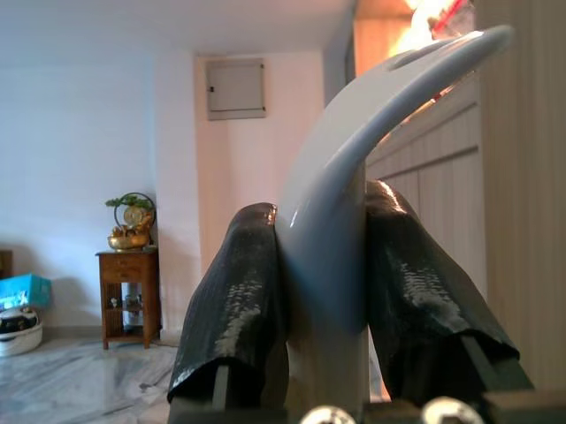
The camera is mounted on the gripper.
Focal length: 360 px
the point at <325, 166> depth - 7 cm
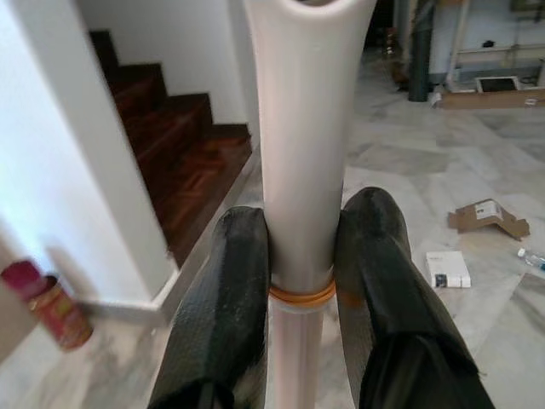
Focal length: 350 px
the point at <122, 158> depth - 84 cm
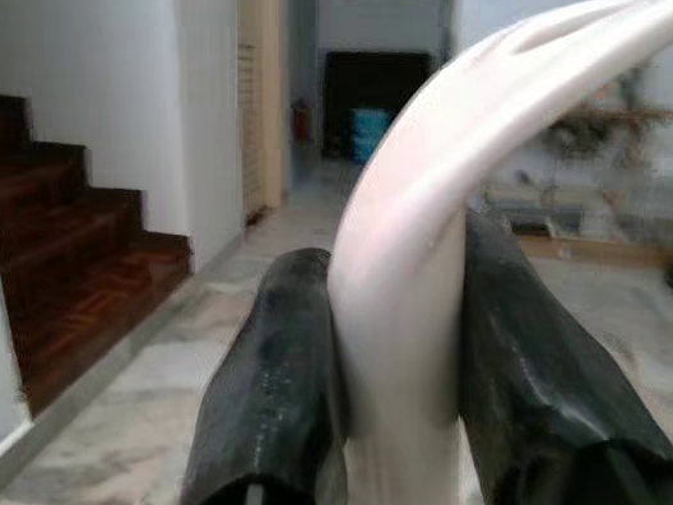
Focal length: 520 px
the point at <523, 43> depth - 7 cm
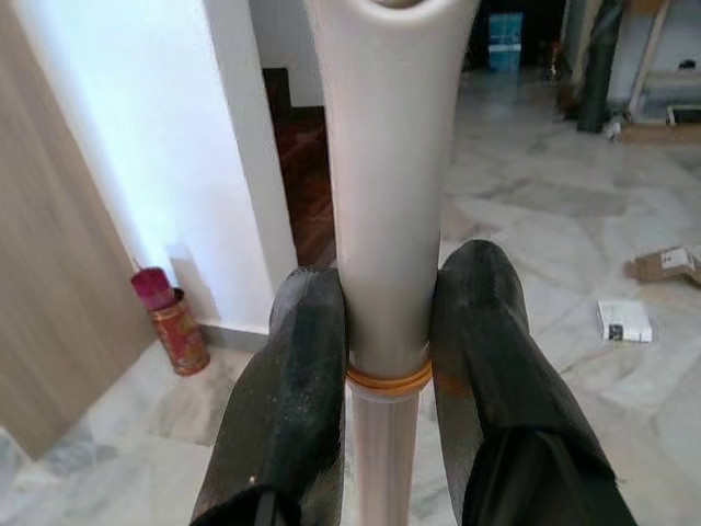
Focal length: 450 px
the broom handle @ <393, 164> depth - 7 cm
